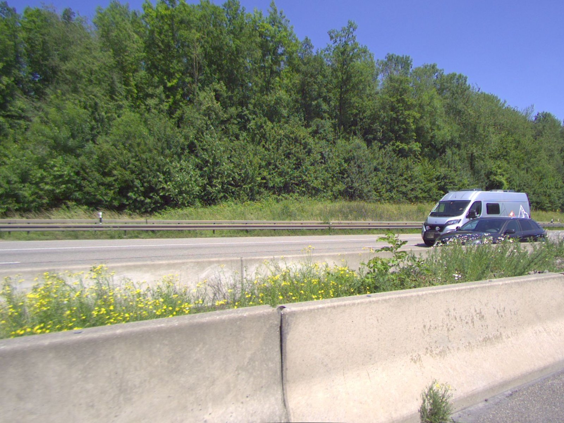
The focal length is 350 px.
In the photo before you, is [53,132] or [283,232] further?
[53,132]

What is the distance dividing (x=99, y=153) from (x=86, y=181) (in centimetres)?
198

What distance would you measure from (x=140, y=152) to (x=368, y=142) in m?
26.9

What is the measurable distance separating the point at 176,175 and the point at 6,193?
10849mm

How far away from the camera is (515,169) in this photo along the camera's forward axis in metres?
50.9

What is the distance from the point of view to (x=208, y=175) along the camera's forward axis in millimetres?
28300

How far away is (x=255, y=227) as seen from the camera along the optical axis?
2185 cm

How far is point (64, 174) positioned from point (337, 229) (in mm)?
18485

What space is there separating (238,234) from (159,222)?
4.24m

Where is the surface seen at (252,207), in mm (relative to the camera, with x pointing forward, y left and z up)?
(25750, 2138, 266)

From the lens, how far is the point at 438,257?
457cm

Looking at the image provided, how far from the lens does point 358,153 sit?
34.2 m

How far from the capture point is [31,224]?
1687cm

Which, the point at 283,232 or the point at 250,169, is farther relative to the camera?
the point at 250,169

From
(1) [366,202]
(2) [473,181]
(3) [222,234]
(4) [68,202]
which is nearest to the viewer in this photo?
(3) [222,234]

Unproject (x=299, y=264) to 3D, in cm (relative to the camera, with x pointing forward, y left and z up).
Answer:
(438, -23, -64)

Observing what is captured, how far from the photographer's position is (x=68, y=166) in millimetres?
24390

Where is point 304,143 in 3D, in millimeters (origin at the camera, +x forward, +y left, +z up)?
(34001, -2209, 6416)

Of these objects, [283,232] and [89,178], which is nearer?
[283,232]

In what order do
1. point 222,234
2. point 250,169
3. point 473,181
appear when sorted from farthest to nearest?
point 473,181
point 250,169
point 222,234

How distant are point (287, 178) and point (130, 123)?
13.0 m

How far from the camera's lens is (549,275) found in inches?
139

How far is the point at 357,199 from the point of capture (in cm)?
3134
